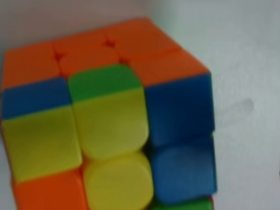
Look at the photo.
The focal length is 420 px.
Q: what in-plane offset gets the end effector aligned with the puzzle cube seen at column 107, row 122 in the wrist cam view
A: 1 mm left; 14 mm up.
